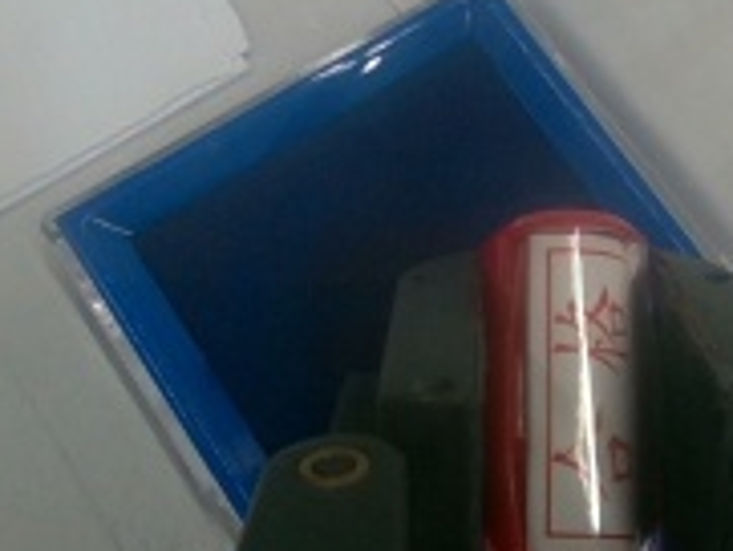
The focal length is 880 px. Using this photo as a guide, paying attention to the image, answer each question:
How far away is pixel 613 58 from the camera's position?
167 millimetres

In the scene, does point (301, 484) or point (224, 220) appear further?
point (224, 220)

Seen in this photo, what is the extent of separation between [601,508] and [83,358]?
100mm

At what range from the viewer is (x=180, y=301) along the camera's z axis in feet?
0.457

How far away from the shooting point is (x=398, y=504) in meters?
0.066

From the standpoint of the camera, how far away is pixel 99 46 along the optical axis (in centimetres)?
16.9

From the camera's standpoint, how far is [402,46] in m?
0.149

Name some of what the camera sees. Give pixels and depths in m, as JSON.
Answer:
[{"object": "blue felt-lined case", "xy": [236, 261], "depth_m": 0.141}, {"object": "glossy red cylindrical stamp", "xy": [568, 403], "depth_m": 0.084}]

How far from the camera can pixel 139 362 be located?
138 millimetres

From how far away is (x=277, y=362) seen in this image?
0.137m

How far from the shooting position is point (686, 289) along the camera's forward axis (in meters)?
0.088

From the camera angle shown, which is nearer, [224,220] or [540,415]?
[540,415]

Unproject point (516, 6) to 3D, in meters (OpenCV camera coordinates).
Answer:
(0.030, -0.053, 0.171)

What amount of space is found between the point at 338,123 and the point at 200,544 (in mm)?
71

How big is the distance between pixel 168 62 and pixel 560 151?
0.244 feet

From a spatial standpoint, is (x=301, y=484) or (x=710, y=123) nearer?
(x=301, y=484)

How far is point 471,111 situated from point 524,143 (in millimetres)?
10

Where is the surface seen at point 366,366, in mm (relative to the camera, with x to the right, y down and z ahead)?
(0, 14, 136)
